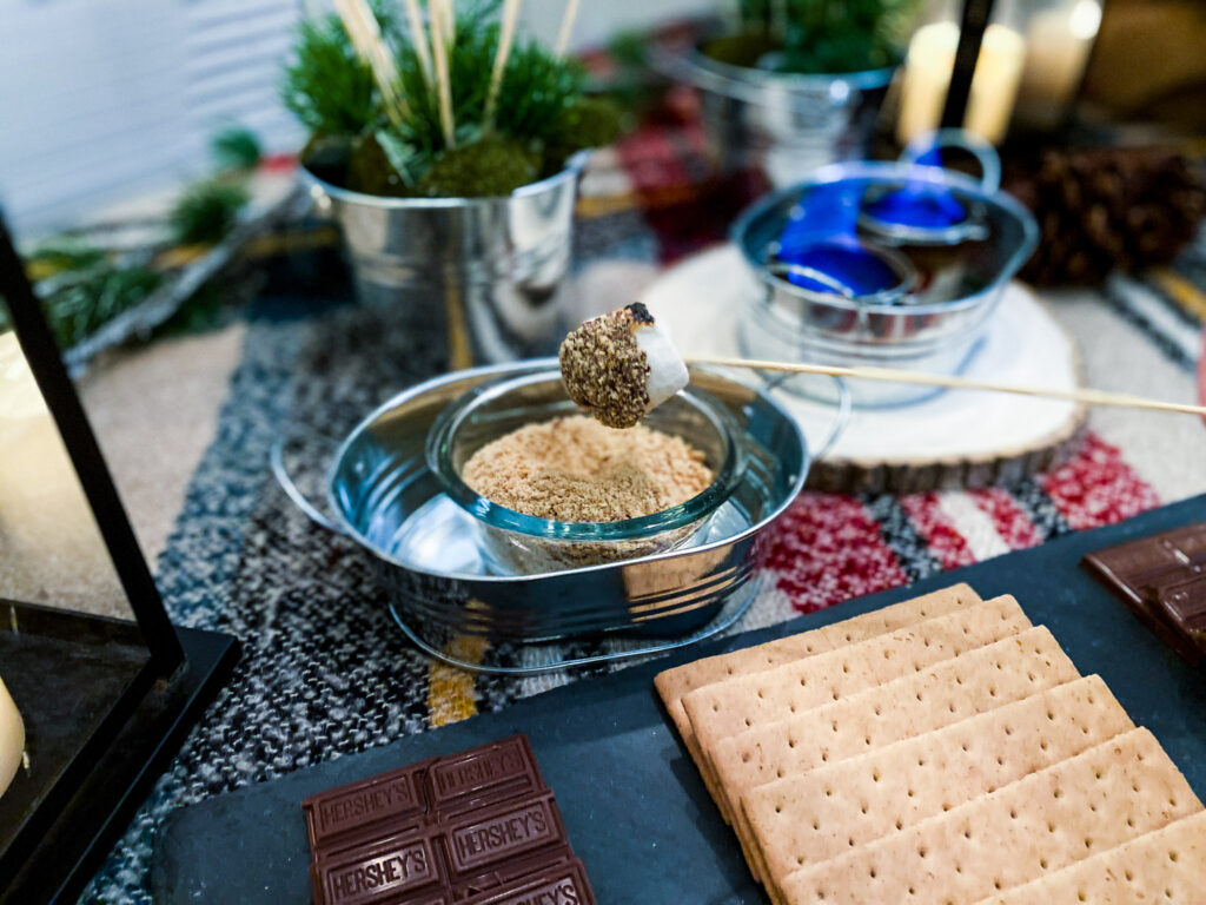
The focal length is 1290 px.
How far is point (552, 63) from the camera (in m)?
0.56
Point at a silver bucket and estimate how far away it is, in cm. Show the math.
Location: (464, 263)
Opposite edges: (317, 210), (561, 283)
Apparent size = sqrt((561 - 317)**2 + (283 - 210)**2) = 255 px
Actual size ~ 11.0 cm
Depth = focal length * actual size / apparent size = 1290 * 11.0 / 255 = 55.6 cm
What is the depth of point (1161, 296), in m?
0.67
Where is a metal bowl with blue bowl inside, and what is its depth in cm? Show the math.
Location: (880, 270)
Opposite edges: (744, 306), (1036, 235)
Apparent size = sqrt((1036 - 744)**2 + (306 - 235)**2) = 301 px
Actual size ~ 13.8 cm
Depth = focal length * actual size / apparent size = 1290 * 13.8 / 301 = 59.1 cm
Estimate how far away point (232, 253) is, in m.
0.68
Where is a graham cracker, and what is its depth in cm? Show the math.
Location: (926, 773)
Opposite edges: (753, 839), (1118, 705)
Apparent size = sqrt((1118 - 753)**2 + (839 - 705)**2) = 389 px
Actual size ~ 12.3 cm
Depth = focal length * actual size / apparent size = 1290 * 12.3 / 389 = 40.8 cm
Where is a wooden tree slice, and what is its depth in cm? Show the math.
Location: (902, 430)
Opposite edges: (642, 299), (1075, 444)
Apparent size = sqrt((1075 - 642)**2 + (444 - 299)**2) = 457 px
Actual size ~ 19.7 cm
Depth = focal length * actual size / apparent size = 1290 * 19.7 / 457 = 55.6 cm
